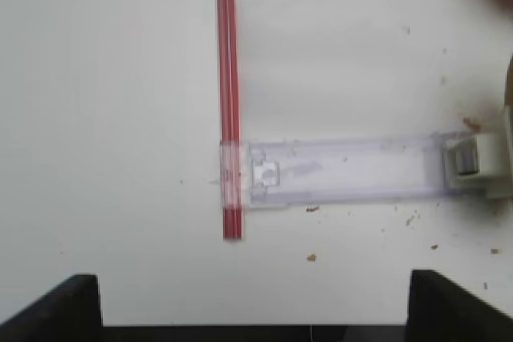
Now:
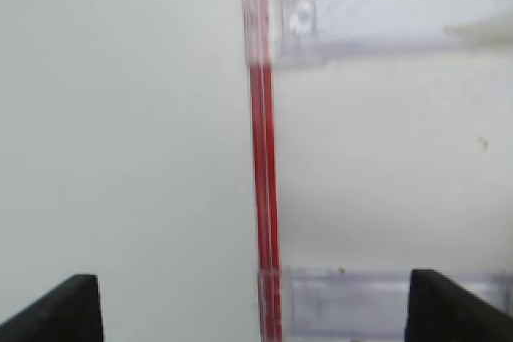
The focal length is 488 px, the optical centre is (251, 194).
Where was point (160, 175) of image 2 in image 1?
[135, 57]
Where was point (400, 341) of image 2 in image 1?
[353, 206]
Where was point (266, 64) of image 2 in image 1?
out of view
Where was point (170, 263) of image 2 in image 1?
[138, 140]
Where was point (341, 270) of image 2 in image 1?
[295, 141]
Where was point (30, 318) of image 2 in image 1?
on the gripper
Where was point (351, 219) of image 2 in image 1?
[304, 91]
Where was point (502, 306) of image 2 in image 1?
[438, 164]
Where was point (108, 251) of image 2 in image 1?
[79, 131]
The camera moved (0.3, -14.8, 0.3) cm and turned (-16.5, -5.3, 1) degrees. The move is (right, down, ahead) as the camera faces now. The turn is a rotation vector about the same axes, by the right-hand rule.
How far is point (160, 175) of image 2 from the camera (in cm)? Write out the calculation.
In image 1: (135, 57)
Lens distortion: small
Corrected for the turn = (135, 57) rotated by (16.5, 5.3, -1) degrees = (166, -106)
Parallax in y = -106 − 175 = -281 px
Pixels from centre = -106 − 194 = -300 px
Depth = (focal length × move down − pixels from centre × move ahead) ÷ parallax = (488 × (-14.8) − (-300) × 0.3) ÷ (-281) = (-7222.4 − (-90)) ÷ (-281) = -7132.4 ÷ (-281) = 25.4 cm
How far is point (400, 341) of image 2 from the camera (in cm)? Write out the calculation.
In image 1: (353, 206)
Lens distortion: small
Corrected for the turn = (353, 206) rotated by (16.5, 5.3, -1) degrees = (405, 58)
Parallax in y = 58 − 341 = -283 px
Pixels from centre = 58 − 194 = -136 px
Depth = (focal length × move down − pixels from centre × move ahead) ÷ parallax = (488 × (-14.8) − (-136) × 0.3) ÷ (-283) = (-7222.4 − (-40.8)) ÷ (-283) = -7181.6 ÷ (-283) = 25.4 cm
